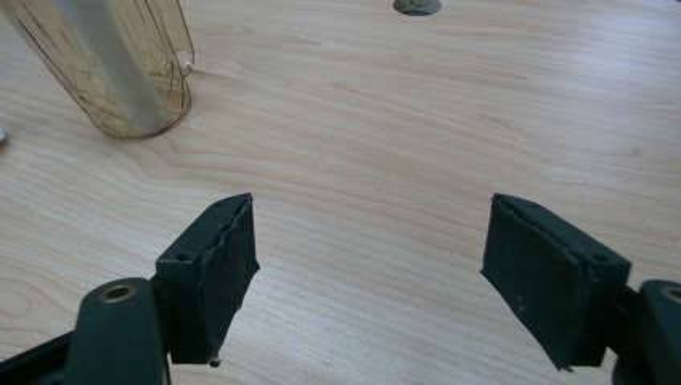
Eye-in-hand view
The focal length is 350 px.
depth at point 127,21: 7.7 in
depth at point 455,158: 8.9 in
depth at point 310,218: 7.9 in
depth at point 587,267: 2.6 in
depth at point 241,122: 10.1 in
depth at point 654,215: 7.6 in
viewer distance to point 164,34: 9.0 in
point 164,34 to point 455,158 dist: 8.1 in
